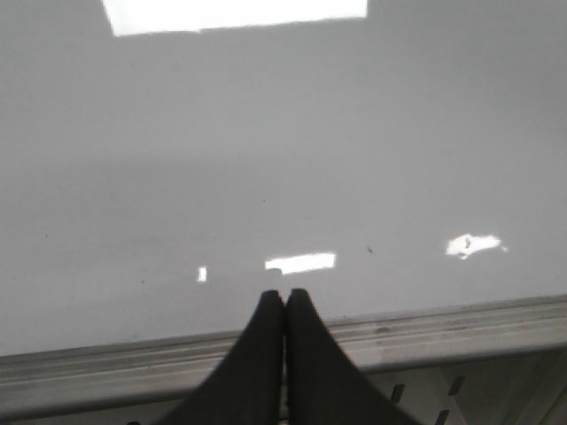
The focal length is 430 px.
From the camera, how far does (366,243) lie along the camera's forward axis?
0.557ft

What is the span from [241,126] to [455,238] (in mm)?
96

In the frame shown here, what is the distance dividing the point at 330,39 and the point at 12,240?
0.464 ft

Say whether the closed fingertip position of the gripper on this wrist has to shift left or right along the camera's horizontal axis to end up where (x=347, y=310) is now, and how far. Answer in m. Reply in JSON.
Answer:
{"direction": "right", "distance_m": 0.023}

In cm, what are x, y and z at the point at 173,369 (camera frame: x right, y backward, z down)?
(-4.1, -15.6, 5.9)

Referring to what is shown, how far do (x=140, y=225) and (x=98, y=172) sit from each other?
0.025 meters

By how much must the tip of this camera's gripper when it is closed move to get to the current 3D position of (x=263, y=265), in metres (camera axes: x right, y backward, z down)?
(-0.010, -0.047, -0.008)

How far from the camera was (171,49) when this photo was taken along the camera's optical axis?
169 millimetres

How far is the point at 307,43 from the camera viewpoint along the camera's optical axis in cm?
17.5

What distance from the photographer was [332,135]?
0.566 feet

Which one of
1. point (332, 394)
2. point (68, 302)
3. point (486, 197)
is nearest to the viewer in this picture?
point (332, 394)

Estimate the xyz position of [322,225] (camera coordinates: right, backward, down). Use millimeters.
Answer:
(14, -169, 9)

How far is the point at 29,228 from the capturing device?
157 millimetres

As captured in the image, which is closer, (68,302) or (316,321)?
(316,321)

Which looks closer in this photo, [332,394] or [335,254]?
[332,394]

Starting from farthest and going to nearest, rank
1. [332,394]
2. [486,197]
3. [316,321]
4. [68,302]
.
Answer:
[486,197] > [68,302] > [316,321] > [332,394]

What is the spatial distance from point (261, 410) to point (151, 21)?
0.154 metres

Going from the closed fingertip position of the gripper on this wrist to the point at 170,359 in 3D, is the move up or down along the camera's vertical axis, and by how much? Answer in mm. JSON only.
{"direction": "down", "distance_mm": 24}

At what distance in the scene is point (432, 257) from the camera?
0.172 metres

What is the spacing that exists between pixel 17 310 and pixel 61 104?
75 millimetres

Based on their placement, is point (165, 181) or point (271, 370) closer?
point (271, 370)

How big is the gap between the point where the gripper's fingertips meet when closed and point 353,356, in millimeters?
55

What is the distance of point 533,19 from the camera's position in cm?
18.7

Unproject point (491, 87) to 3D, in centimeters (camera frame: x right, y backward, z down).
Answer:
(8.6, -18.5, -4.9)

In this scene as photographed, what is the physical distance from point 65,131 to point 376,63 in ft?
0.408

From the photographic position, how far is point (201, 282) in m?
0.162

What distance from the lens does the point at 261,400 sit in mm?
66
